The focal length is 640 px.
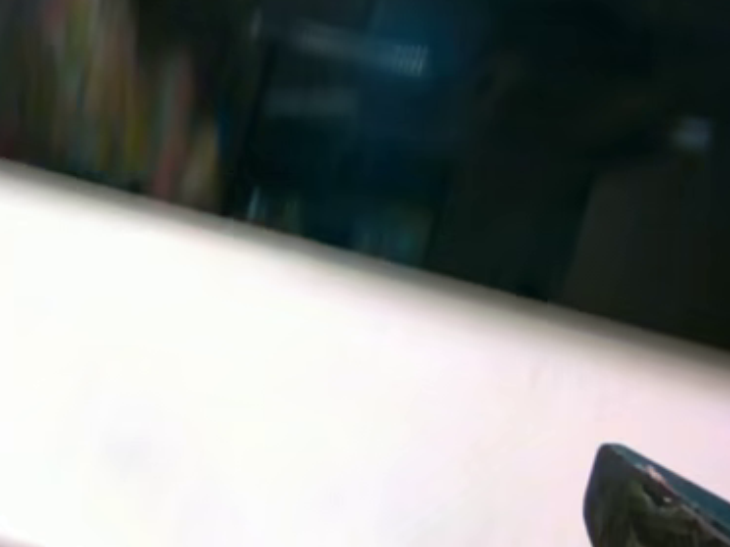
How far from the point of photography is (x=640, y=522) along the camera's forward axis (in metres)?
0.089

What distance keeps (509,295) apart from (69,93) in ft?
1.583

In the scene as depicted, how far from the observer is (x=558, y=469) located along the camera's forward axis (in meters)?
0.638

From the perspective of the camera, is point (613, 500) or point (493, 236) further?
point (493, 236)

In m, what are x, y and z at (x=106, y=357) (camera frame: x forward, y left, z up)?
(0.603, 0.256, -0.084)

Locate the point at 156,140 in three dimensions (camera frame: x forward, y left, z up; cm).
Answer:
(61.8, 21.1, 13.5)

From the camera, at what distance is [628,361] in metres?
0.643

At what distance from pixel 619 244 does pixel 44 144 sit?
1.884 feet

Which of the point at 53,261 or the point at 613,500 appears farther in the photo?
the point at 53,261

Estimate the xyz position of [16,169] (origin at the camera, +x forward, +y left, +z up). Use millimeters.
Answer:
(603, 356, 107)

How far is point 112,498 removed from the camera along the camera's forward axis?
0.604 meters

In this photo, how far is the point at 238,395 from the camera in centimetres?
61.3

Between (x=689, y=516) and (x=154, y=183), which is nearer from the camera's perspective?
(x=689, y=516)

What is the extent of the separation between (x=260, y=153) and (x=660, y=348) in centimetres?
42.2

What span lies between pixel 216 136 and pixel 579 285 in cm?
37.8

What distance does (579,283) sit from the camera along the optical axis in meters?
0.642

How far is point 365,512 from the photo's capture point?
62.4cm

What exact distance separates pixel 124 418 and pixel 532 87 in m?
0.511

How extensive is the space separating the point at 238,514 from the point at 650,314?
43.6cm

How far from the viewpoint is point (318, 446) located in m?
0.620

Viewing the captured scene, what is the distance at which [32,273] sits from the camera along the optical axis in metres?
0.597
